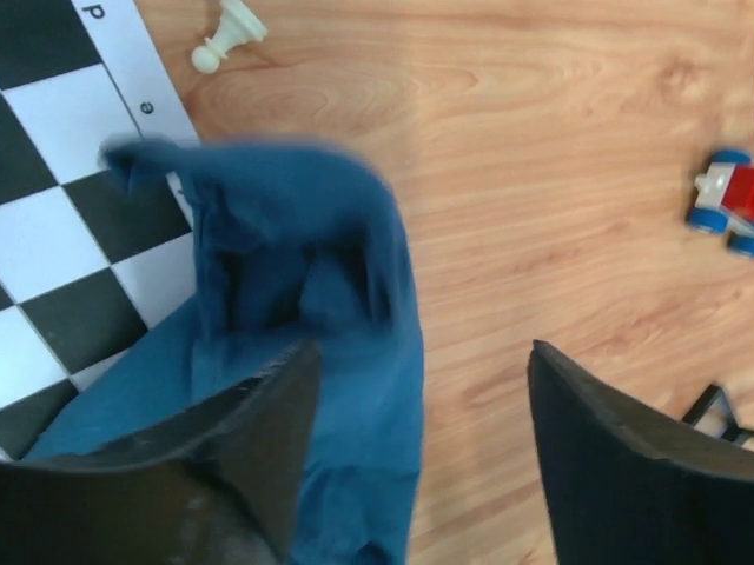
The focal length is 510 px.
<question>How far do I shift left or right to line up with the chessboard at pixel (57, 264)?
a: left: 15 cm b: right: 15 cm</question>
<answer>a: left: 15 cm</answer>
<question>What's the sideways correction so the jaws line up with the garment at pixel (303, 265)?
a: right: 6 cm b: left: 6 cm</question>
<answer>b: left: 6 cm</answer>
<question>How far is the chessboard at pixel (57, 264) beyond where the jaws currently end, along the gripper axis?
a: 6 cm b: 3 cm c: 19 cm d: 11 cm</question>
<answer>a: 6 cm</answer>
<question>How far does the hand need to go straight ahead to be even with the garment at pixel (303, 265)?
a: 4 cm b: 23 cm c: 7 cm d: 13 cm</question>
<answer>c: 7 cm</answer>
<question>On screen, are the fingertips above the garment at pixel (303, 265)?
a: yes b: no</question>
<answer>b: no</answer>
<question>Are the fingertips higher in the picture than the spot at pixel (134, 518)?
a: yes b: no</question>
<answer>a: yes</answer>
